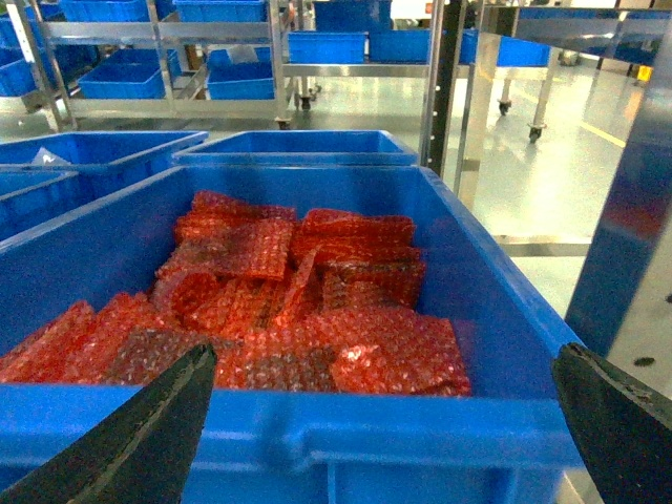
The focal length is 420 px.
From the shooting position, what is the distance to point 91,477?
61 millimetres

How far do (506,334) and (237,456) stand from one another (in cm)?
15.6

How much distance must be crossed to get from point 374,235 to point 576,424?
418 millimetres

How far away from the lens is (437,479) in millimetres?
160

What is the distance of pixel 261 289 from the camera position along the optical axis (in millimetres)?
429

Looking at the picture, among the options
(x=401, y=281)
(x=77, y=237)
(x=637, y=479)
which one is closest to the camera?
(x=637, y=479)

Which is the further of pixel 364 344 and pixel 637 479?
pixel 364 344

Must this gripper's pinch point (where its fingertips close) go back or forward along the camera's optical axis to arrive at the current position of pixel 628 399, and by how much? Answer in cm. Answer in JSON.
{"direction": "back", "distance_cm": 2.2}

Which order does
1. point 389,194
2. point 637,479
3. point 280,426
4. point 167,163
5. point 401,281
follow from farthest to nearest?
point 167,163, point 389,194, point 401,281, point 280,426, point 637,479

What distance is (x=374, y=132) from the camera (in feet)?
3.353

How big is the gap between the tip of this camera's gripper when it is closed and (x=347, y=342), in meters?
0.199

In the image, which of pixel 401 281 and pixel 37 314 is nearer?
pixel 37 314

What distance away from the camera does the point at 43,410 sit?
149 mm

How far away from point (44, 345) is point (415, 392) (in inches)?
10.02

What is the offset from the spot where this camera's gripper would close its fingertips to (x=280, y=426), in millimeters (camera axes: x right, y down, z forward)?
(-30, 33, 40)

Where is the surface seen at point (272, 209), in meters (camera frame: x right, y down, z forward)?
(-0.094, -0.068, 0.560)

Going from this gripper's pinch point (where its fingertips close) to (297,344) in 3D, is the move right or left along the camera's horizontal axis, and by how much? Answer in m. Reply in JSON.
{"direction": "left", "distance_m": 0.042}

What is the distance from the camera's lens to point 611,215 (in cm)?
25.3

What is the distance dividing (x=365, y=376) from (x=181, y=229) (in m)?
0.354

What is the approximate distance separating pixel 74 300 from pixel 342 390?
0.241 m

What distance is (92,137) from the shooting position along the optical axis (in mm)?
1012

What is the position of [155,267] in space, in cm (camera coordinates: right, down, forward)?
(-21.5, 0.7, 48.4)

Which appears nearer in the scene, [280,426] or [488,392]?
[280,426]

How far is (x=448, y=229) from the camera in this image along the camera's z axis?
1.222 feet

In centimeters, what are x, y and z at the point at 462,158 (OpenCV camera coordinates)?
(23.8, -20.6, 84.1)

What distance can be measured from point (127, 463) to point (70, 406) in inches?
4.22

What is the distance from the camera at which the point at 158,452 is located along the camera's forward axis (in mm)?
74
